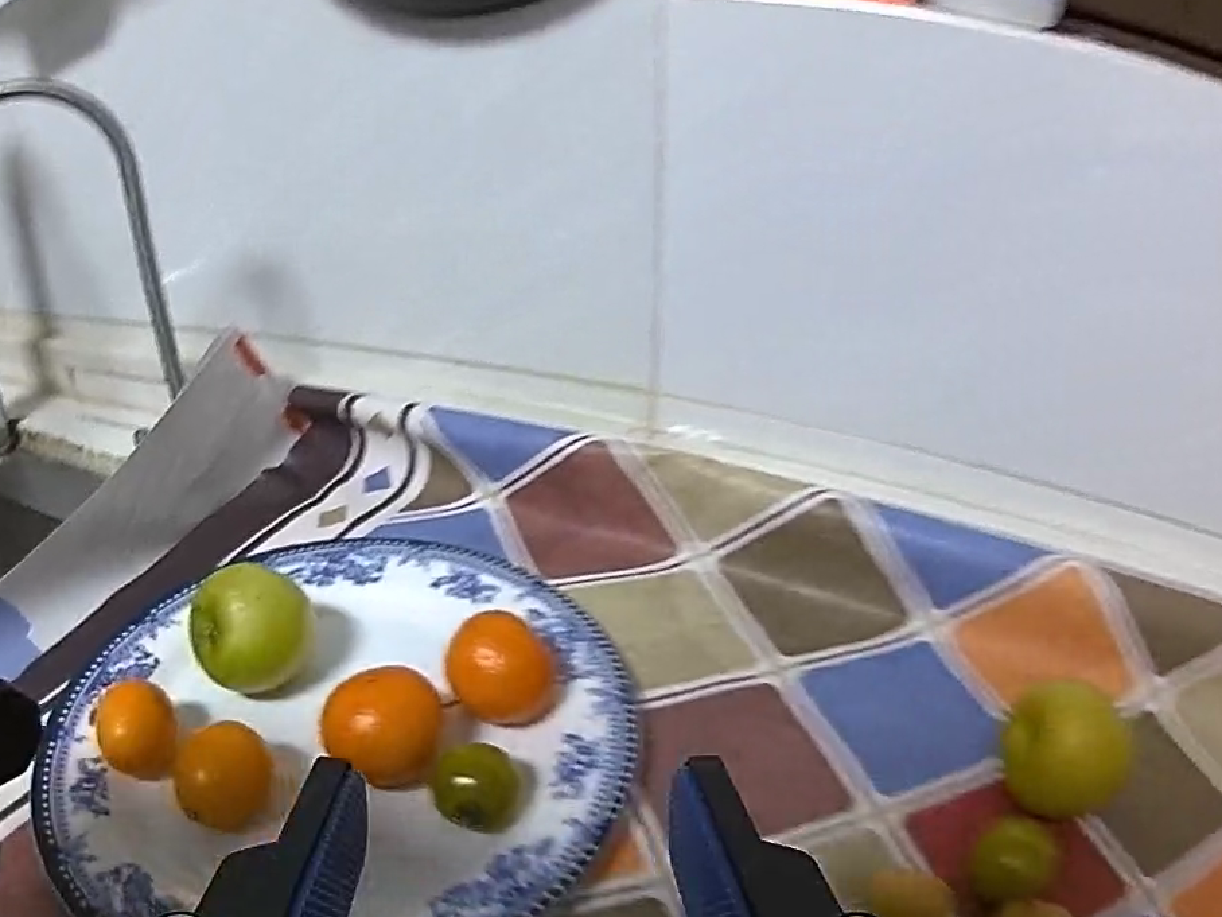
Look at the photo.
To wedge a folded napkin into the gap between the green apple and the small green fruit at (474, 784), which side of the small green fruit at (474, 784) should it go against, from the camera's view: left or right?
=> left
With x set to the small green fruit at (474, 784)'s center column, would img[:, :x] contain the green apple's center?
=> yes
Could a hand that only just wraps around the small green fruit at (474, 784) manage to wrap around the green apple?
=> no
